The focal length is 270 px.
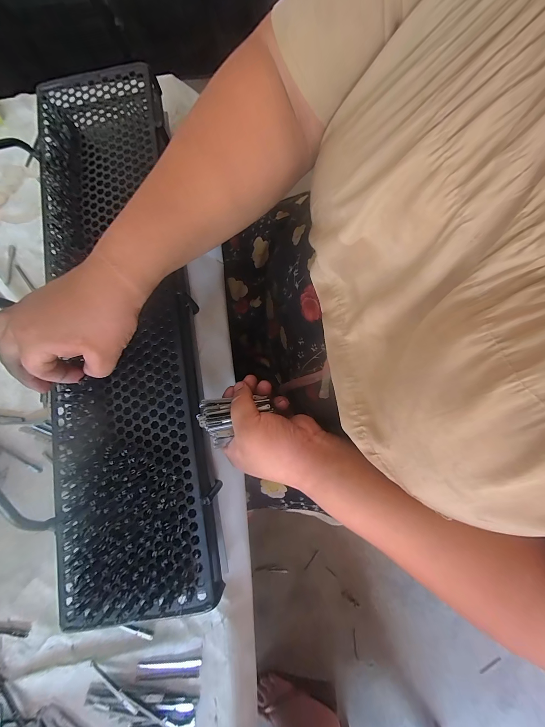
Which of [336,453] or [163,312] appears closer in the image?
[336,453]

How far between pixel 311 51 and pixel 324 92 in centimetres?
2.4

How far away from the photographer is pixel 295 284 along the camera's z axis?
311 mm

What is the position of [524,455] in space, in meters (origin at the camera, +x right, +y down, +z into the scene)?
(0.126, 0.046, 0.136)

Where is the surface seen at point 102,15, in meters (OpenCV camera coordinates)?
(-0.542, -1.111, 0.871)

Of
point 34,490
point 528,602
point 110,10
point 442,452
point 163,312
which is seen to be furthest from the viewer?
point 110,10

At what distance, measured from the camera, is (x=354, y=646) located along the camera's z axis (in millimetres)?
711

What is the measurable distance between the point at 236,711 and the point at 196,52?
67.44 inches

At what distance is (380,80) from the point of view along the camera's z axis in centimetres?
17.4

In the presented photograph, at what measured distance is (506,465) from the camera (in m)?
0.143

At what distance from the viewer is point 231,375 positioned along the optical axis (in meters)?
0.378

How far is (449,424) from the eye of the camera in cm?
15.6

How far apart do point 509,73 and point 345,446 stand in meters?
0.250

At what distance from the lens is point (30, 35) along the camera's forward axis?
2.706ft

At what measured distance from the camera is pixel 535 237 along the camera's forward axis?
12.9 cm

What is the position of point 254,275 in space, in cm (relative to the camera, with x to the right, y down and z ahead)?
(-2.9, -14.2, 44.2)

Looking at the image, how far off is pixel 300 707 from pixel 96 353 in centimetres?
94.8

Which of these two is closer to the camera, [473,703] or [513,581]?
[513,581]

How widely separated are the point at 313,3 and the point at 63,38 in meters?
1.259

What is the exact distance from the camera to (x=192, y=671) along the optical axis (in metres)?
0.292

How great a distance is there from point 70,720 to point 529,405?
510 mm

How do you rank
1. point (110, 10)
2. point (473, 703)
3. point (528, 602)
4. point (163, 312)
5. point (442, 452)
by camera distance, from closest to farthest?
point (442, 452), point (528, 602), point (163, 312), point (473, 703), point (110, 10)

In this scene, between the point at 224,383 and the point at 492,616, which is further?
the point at 224,383
